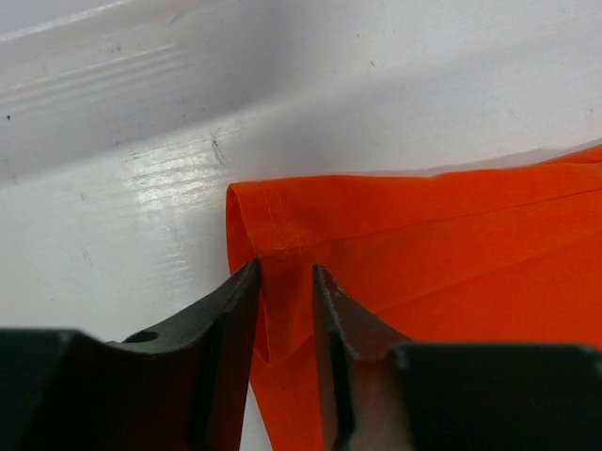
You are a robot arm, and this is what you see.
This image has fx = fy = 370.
Operator: What's the forward offset of the orange cloth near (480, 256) from the fingertips along the tool axis in mm? No need to be exact. Number only.
Robot: 24
Operator: My fingers vs the orange cloth: how far apart, left to right in mm? No need to be exact.
Robot: right 94
